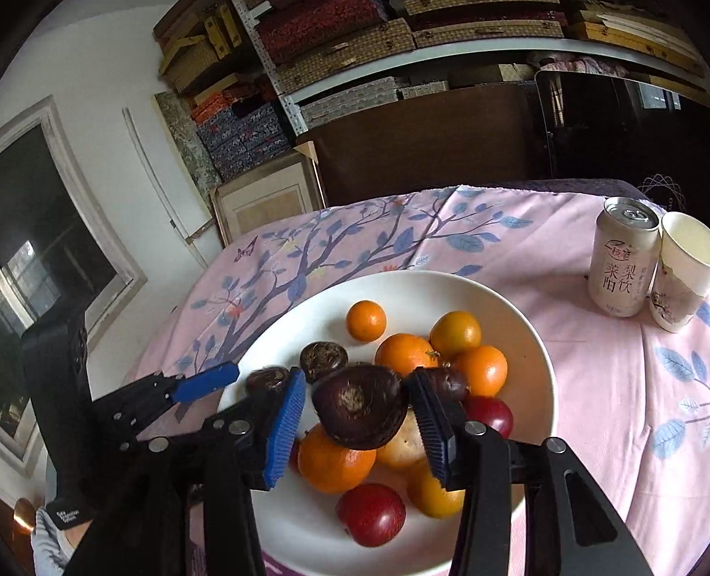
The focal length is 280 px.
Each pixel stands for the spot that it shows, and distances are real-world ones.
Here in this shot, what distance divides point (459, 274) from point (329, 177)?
94.9 centimetres

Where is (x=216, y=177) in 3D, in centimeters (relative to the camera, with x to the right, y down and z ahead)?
(-78.5, -63.6, 138.3)

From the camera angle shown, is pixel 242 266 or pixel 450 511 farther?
pixel 242 266

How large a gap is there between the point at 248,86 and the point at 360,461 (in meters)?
1.76

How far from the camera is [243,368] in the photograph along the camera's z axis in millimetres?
241

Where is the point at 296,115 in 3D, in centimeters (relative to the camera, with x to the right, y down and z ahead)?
(-24.3, -71.9, 100.4)

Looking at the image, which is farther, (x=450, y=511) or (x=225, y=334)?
(x=225, y=334)

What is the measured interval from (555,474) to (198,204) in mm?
1619

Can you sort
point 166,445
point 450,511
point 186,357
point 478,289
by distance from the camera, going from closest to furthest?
point 166,445 → point 450,511 → point 478,289 → point 186,357

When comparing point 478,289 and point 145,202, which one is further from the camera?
point 145,202

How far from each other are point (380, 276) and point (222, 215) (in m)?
1.33

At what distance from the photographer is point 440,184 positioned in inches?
37.75

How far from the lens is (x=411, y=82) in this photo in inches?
34.05

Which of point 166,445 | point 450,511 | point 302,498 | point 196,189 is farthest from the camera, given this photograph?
point 196,189

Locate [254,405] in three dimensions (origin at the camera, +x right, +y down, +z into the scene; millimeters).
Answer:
(-35, 41, 89)

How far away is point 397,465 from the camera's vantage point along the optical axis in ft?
0.46

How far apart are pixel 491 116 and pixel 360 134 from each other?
48.6 cm

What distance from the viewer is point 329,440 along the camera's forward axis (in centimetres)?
12.8

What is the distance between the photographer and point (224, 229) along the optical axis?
135.6 centimetres

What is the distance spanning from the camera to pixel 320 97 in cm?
97.0

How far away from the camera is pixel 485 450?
6.1 cm

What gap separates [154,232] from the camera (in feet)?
3.60

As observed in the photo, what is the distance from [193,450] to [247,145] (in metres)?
1.47
